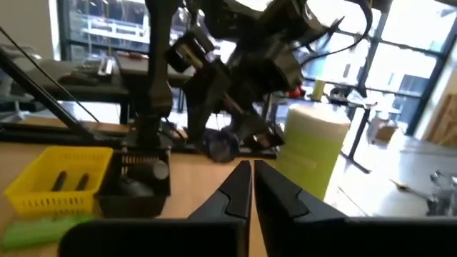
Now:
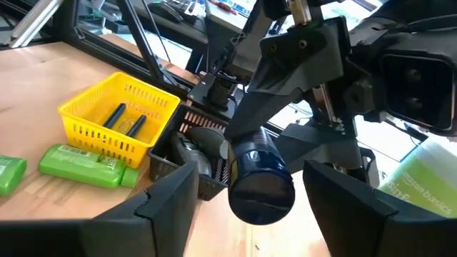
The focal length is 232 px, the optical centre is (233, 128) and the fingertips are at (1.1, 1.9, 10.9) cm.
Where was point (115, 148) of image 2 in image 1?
[66, 205]
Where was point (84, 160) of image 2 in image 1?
[41, 224]
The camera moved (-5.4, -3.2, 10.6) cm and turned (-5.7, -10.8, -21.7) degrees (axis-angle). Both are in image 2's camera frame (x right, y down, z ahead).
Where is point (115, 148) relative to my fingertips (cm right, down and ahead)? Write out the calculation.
Match in image 1: (66, 205)
Lens distortion: small
Without the rotation = (66, 205) rotated by (5.7, 10.8, 21.7) degrees = (116, 123)
Parallax in y = 123 - 148 = -25 px
Pixels from centre = 123 - 128 = -5 px
Depth = (focal length × move down - pixels from centre × move ahead) / parallax = (232 × (-3.2) - (-5) × 10.6) / (-25) = (-742.4 - (-53)) / (-25) = -689.4 / (-25) = 27.6 cm
Right of the camera ≈ -14.2 cm
Down from the camera ≈ 2.4 cm
Offset = (right, down, depth) - fingertips = (-14.2, 2.4, 27.6) - (1.1, 1.9, 10.9) = (-15.3, 0.5, 16.7) cm
Between the fingers? no
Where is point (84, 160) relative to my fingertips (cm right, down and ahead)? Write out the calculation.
Match in image 1: (41, 224)
Lens distortion: small
Without the rotation = (41, 224) rotated by (5.7, 10.8, 21.7) degrees = (94, 130)
Parallax in y = 130 - 160 = -30 px
Pixels from centre = 130 - 128 = 2 px
Depth = (focal length × move down - pixels from centre × move ahead) / parallax = (232 × (-3.2) - 2 × 10.6) / (-30) = (-742.4 - 21.2) / (-30) = -763.6 / (-30) = 25.5 cm
Right of the camera ≈ -16.6 cm
Down from the camera ≈ 3.6 cm
Offset = (right, down, depth) - fingertips = (-16.6, 3.6, 25.5) - (1.1, 1.9, 10.9) = (-17.7, 1.7, 14.6) cm
Between the fingers? no
